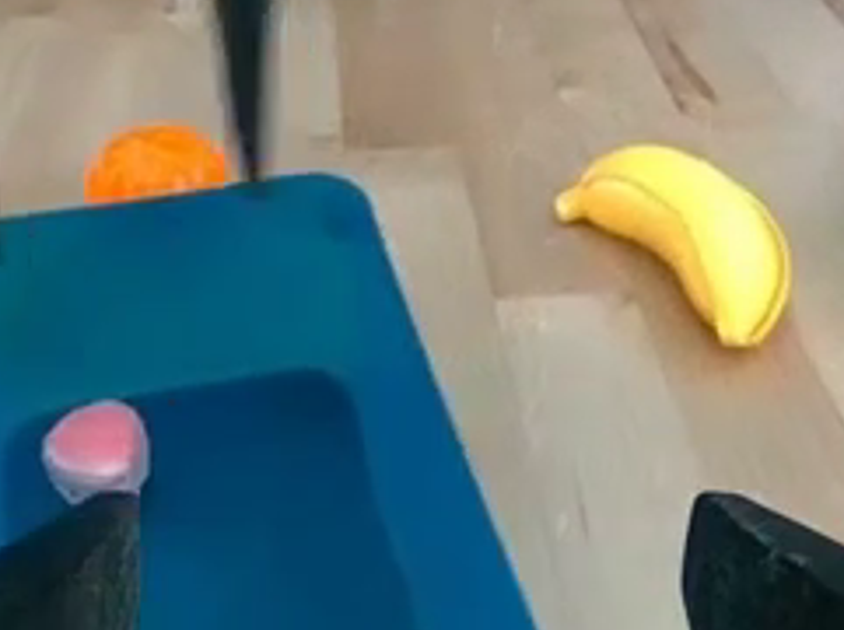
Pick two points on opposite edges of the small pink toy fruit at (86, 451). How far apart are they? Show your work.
Actual size ≈ 2.7 cm
Edges: (43, 458), (143, 444)
Size in the image = √((143 - 43)² + (458 - 444)²) = 101 px
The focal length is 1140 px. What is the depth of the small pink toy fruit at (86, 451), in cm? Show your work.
Depth = focal length · actual size / size in the image = 1140 · 2.7 / 101 = 30.5 cm
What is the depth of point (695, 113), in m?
0.47
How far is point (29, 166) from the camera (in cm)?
47.5
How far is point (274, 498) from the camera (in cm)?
32.3
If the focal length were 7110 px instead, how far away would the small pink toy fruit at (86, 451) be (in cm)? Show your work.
Depth = focal length · actual size / size in the image = 7110 · 2.7 / 101 = 190.1 cm
